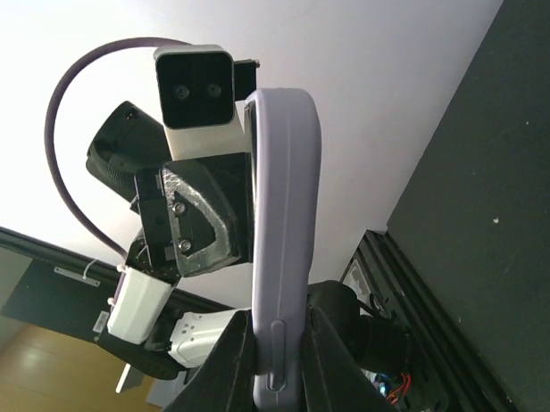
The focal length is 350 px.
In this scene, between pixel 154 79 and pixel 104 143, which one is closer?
pixel 104 143

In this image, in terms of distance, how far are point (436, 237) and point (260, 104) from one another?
0.466m

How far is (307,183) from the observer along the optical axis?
0.071m

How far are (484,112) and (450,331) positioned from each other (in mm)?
291

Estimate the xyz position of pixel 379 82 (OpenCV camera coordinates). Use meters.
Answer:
(0.185, -0.220, 0.623)

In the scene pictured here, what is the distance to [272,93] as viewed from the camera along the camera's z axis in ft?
0.236

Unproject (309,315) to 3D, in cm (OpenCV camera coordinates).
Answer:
(0.8, 2.7, 8.5)

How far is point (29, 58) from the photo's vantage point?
59.3cm

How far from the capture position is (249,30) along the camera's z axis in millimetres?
588

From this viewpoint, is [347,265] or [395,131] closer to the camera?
[395,131]

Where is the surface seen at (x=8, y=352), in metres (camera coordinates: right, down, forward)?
(-2.548, 1.404, 3.248)

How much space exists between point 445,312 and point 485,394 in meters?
0.102

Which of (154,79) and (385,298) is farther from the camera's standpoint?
(154,79)

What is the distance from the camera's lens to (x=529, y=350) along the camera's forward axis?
0.939ft

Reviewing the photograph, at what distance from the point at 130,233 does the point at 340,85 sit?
508 millimetres

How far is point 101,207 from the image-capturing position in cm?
69.9

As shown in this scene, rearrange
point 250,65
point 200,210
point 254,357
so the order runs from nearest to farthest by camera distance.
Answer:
point 254,357 < point 200,210 < point 250,65

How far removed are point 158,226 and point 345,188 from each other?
53.3 centimetres

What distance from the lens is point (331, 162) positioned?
0.680 m

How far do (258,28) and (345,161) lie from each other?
28.7 centimetres

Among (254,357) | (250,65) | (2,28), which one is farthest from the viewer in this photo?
(2,28)

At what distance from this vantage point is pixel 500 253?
354 millimetres

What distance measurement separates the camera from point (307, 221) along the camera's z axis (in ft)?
0.237
